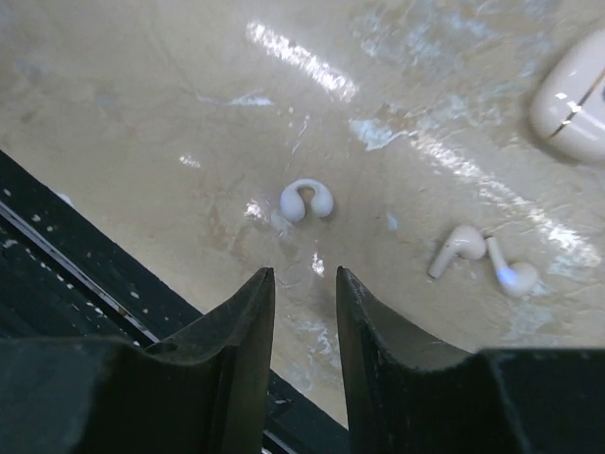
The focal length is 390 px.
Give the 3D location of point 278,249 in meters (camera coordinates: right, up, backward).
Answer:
(-0.013, -0.012, -0.217)

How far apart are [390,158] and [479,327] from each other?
3.86 inches

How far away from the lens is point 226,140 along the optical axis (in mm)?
220

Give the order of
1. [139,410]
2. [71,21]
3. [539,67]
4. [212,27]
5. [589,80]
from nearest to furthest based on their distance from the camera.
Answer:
1. [139,410]
2. [589,80]
3. [539,67]
4. [212,27]
5. [71,21]

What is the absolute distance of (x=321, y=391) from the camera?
0.710 ft

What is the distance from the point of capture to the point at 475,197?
0.628 ft

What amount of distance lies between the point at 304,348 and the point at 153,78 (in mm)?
179

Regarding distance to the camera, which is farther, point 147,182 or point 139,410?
point 147,182

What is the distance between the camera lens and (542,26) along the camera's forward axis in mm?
180

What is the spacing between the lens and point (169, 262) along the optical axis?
23.2 centimetres

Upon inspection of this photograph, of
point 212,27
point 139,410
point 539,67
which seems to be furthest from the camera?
point 212,27

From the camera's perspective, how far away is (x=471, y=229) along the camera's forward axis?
18.5 cm

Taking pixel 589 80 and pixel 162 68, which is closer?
pixel 589 80

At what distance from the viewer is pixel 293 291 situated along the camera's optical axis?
216 mm

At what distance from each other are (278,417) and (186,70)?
0.208m

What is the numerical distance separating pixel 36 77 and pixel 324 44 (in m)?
0.185

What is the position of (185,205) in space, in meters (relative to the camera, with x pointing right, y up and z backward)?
(-0.069, 0.012, -0.228)

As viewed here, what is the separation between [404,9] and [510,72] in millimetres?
61

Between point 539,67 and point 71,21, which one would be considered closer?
point 539,67

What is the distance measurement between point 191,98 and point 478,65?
0.508ft

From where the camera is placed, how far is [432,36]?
0.628 feet

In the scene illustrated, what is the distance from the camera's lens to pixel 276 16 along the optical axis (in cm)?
20.9

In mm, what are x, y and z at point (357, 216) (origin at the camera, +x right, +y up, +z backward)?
(29, 5, -206)
